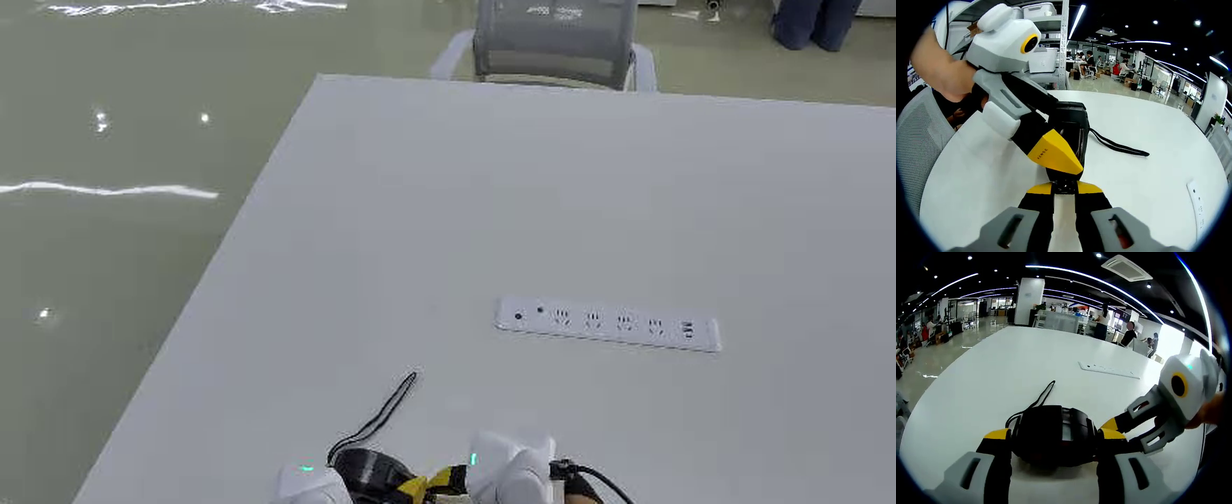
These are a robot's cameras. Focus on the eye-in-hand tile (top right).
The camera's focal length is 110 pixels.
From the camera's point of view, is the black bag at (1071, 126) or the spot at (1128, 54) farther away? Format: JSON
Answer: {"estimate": "spot at (1128, 54)"}
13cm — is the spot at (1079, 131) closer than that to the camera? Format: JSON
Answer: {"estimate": true}
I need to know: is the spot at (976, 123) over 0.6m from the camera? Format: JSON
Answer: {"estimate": false}
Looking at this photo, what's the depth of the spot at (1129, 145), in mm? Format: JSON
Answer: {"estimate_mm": 195}
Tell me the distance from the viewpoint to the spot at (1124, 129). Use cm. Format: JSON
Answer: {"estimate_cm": 23.5}
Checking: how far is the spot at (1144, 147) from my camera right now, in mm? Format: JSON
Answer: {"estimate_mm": 188}
